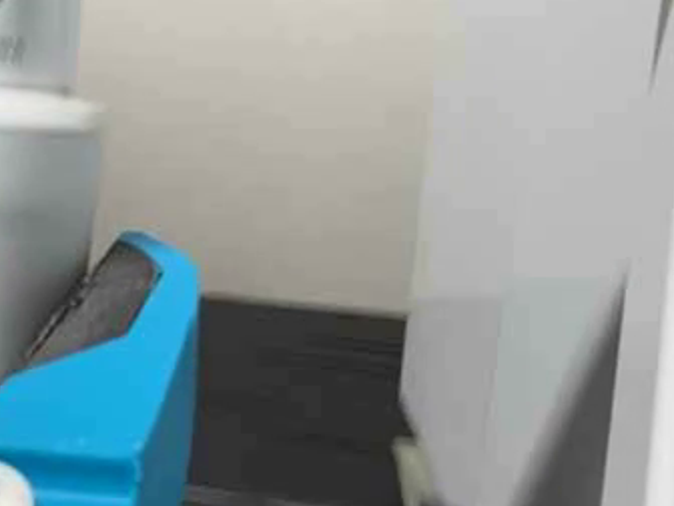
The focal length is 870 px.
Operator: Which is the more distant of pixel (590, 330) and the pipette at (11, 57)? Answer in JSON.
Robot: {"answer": "pixel (590, 330)"}
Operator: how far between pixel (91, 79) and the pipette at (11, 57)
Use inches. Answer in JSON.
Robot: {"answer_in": 30.2}
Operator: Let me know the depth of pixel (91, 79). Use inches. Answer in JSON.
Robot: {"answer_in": 34.6}
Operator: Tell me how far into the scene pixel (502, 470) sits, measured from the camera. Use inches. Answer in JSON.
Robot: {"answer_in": 14.2}
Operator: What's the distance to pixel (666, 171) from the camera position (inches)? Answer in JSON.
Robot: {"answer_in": 6.6}
